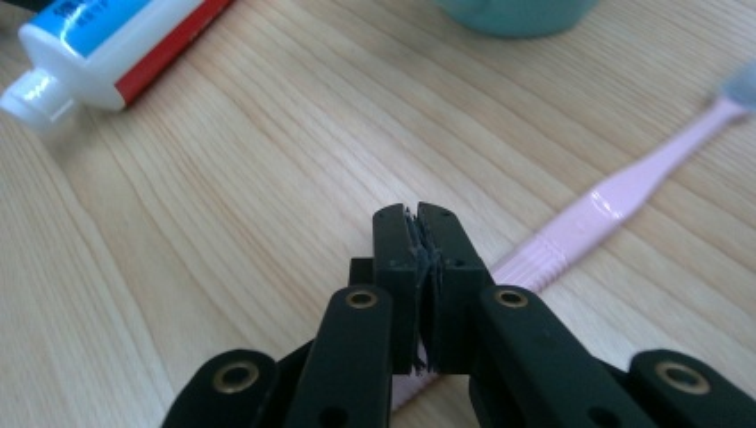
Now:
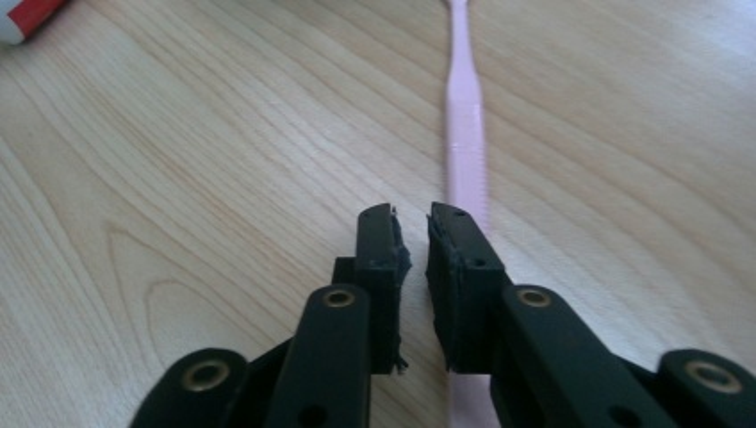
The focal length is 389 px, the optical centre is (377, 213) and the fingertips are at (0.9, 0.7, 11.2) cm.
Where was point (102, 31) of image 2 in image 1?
[206, 98]
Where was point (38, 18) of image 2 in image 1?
[141, 84]
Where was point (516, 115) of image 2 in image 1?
out of view
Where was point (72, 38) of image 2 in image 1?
[174, 105]
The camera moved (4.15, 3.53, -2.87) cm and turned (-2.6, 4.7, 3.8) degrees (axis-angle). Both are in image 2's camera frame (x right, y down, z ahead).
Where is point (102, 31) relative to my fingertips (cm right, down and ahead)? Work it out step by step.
Same point in image 1: (206, 98)
Lens distortion: small
Without the rotation = (206, 98) rotated by (2.6, -4.7, -3.8) degrees = (155, 87)
Shift in y = 87 - 31 = 56 px
Pixels from centre = 87 - 213 = -126 px
Depth = (focal length · move down - pixels from centre · move ahead) / shift = (389 · 3.53 - (-126) · (-2.87)) / 56 = (1373.17 - 361.62) / 56 = 1011.55 / 56 = 18.1 cm
Right of the camera ≈ -13.0 cm
Down from the camera ≈ -8.5 cm
From the fingertips = (right, down, depth) - fingertips = (-13.0, -8.5, 18.1) - (0.9, 0.7, 11.2) = (-13.9, -9.2, 6.9) cm
Between the fingers? no
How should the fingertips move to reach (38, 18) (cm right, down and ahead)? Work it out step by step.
Same point in image 1: (141, 84)
Lens distortion: small
Without the rotation = (141, 84) rotated by (2.6, -4.7, -3.8) degrees = (81, 74)
Shift in y = 74 - 18 = 56 px
Pixels from centre = 74 - 213 = -139 px
Depth = (focal length · move down - pixels from centre · move ahead) / shift = (389 · 3.53 - (-139) · (-2.87)) / 56 = (1373.17 - 398.93) / 56 = 974.24 / 56 = 17.4 cm
Right of the camera = (x - centre x) · depth / focal length = (38 - 377) · 17.4 / 389 = -15.2 cm
Down from the camera = (y - centre y) · depth / focal length = (18 - 213) · 17.4 / 389 = -8.7 cm
From the fingertips = (right, down, depth) - fingertips = (-15.2, -8.7, 17.4) - (0.9, 0.7, 11.2) = (-16.1, -9.4, 6.2) cm
Between the fingers? no
